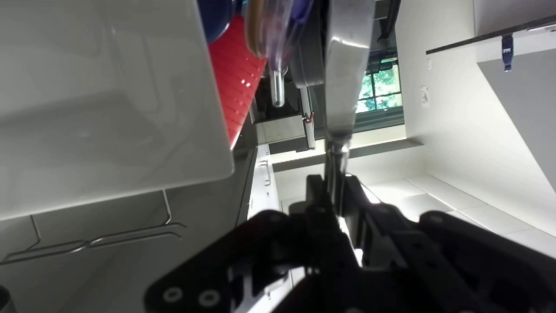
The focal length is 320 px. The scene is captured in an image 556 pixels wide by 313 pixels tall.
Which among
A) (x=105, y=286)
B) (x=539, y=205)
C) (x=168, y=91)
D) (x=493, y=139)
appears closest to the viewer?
(x=168, y=91)

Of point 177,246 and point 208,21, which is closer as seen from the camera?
point 208,21

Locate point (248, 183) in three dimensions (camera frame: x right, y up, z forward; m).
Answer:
(-0.086, -0.073, 0.925)

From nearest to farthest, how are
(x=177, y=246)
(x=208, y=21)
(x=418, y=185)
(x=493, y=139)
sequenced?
(x=208, y=21) → (x=177, y=246) → (x=493, y=139) → (x=418, y=185)

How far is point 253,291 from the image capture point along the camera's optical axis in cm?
10.8

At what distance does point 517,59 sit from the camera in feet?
10.153

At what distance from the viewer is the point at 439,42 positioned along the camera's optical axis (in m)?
3.987

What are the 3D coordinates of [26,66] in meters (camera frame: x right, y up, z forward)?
(-0.094, 0.034, 0.120)

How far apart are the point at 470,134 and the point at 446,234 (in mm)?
4166

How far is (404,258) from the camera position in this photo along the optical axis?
93mm

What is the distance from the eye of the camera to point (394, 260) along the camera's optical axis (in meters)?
0.101

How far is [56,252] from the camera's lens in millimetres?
350

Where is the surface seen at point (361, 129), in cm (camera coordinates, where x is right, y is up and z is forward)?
(133.2, 45.5, 510.7)

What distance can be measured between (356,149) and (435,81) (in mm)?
1442

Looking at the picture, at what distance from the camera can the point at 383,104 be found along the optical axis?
508.0 centimetres

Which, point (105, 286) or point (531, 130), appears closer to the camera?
point (105, 286)

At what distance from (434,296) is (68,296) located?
2.214 feet

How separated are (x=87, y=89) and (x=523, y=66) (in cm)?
387.7

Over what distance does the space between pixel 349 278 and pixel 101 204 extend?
0.788 metres

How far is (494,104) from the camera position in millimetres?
3262

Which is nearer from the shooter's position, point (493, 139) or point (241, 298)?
point (241, 298)

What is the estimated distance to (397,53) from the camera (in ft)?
16.366
